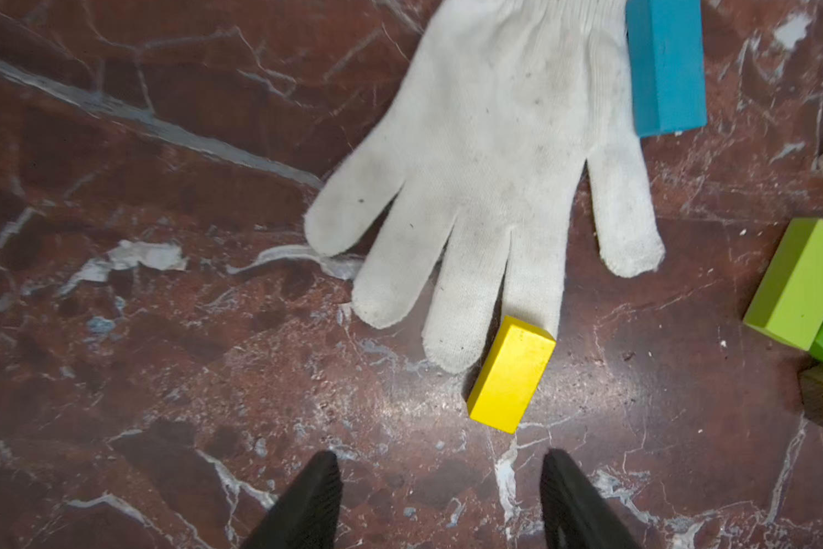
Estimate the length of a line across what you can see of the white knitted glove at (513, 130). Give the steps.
Real size ≈ 13.9 cm
Edges: (410, 64), (654, 222)
Size in the image = √((654 - 410)² + (222 - 64)²) = 291 px
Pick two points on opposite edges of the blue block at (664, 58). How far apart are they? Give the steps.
Real size ≈ 3.2 cm
Edges: (631, 61), (703, 56)
Size in the image = √((703 - 631)² + (61 - 56)²) = 72 px
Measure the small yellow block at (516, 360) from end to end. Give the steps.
Real size ≈ 5.1 cm
Edges: (488, 425), (532, 325)
Size in the image = √((532 - 488)² + (425 - 325)²) = 109 px
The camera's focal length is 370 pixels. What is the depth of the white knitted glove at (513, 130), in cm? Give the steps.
Depth = focal length × real size / size in the image = 370 × 13.9 / 291 = 17.7 cm
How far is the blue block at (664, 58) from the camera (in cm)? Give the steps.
Depth = focal length × real size / size in the image = 370 × 3.2 / 72 = 16.4 cm
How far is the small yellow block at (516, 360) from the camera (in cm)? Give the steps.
Depth = focal length × real size / size in the image = 370 × 5.1 / 109 = 17.3 cm
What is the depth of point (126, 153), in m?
0.162
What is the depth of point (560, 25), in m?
0.170
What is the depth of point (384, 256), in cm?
17.4
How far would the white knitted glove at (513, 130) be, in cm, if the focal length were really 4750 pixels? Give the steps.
Depth = focal length × real size / size in the image = 4750 × 13.9 / 291 = 226.9 cm
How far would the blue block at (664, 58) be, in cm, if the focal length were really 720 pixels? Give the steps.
Depth = focal length × real size / size in the image = 720 × 3.2 / 72 = 32.0 cm
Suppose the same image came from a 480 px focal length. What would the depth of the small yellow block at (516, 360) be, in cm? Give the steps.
Depth = focal length × real size / size in the image = 480 × 5.1 / 109 = 22.5 cm
